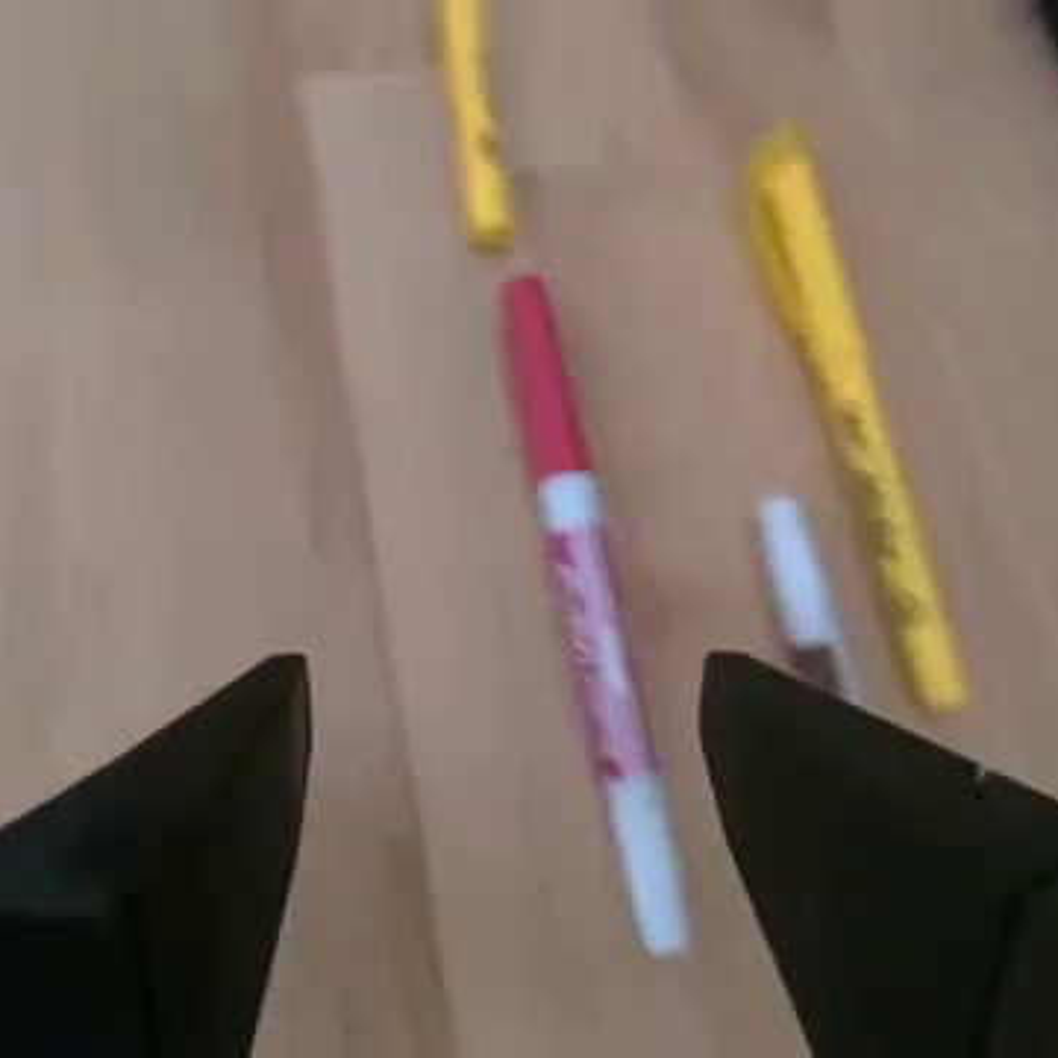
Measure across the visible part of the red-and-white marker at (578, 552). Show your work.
Actual size ~ 13.9 cm
Edge pixels: (518, 277), (667, 954)
Apparent size = sqrt((667 - 518)**2 + (954 - 277)**2) = 693 px
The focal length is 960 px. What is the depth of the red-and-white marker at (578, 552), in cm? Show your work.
Depth = focal length * actual size / apparent size = 960 * 13.9 / 693 = 19.3 cm
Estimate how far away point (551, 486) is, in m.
0.193
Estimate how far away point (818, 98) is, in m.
0.237
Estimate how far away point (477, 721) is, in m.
0.185
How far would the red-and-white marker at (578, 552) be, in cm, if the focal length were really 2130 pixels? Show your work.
Depth = focal length * actual size / apparent size = 2130 * 13.9 / 693 = 42.7 cm
